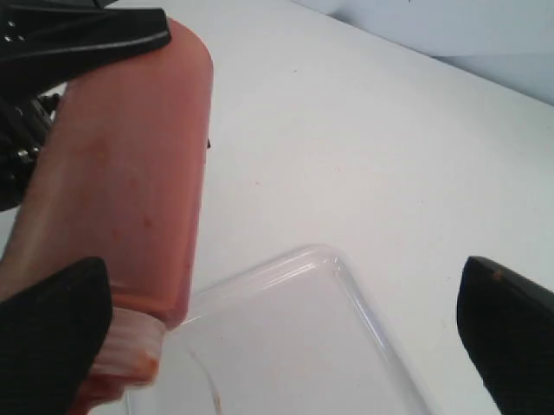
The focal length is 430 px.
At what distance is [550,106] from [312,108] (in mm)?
245

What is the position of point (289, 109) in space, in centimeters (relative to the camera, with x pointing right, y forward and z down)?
(1.6, 51.0, -9.7)

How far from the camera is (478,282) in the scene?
110 mm

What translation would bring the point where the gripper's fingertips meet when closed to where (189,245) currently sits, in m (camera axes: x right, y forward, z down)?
(-0.031, 0.024, -0.015)

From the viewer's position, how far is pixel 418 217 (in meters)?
0.379

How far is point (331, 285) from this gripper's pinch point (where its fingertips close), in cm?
23.7

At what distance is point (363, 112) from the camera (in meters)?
0.483

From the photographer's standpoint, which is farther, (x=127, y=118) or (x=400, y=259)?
(x=400, y=259)

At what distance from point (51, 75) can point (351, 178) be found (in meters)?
0.313

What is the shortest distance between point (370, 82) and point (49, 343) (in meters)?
0.481

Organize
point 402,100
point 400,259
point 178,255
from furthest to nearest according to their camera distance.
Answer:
point 402,100 → point 400,259 → point 178,255

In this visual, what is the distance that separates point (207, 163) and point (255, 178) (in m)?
0.064

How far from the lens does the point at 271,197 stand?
42.5cm

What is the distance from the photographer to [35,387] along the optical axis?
8.8 centimetres

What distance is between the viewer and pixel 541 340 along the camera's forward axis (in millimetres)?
87

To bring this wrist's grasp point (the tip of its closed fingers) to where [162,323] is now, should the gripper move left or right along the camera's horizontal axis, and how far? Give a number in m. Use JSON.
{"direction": "left", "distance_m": 0.036}

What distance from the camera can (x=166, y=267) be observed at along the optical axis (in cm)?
13.2

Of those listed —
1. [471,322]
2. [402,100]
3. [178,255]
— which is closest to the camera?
[471,322]

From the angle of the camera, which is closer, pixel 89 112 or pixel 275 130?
pixel 89 112

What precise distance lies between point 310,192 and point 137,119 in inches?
11.33

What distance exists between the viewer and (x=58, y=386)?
0.097 m

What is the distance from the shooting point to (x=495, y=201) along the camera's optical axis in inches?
14.80

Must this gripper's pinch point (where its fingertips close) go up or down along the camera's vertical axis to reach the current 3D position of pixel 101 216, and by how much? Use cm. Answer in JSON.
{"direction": "up", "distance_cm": 2.6}

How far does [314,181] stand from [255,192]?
61 mm

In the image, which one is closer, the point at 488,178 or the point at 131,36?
the point at 131,36

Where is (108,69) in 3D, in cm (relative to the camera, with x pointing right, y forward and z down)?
(-6.0, 15.4, -4.3)

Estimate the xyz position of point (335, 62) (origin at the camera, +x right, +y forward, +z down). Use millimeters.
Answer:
(77, 555, -166)
